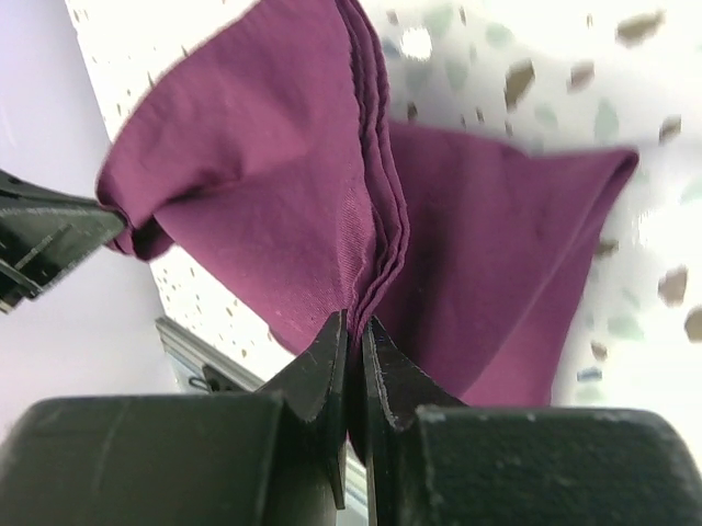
farther item, the surface at x=442, y=171 vs the surface at x=587, y=80 - the surface at x=442, y=171
farther item, the surface at x=540, y=215 vs the surface at x=106, y=317 - the surface at x=106, y=317
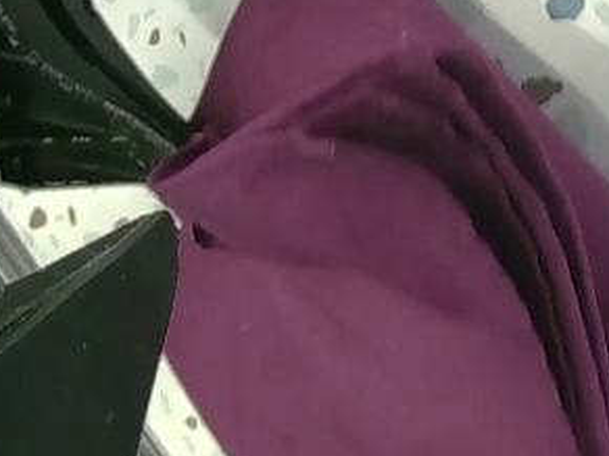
farther item, the surface at x=293, y=382 vs the surface at x=61, y=398 - the surface at x=293, y=382
farther item, the surface at x=347, y=365 vs the surface at x=549, y=215 - the surface at x=347, y=365
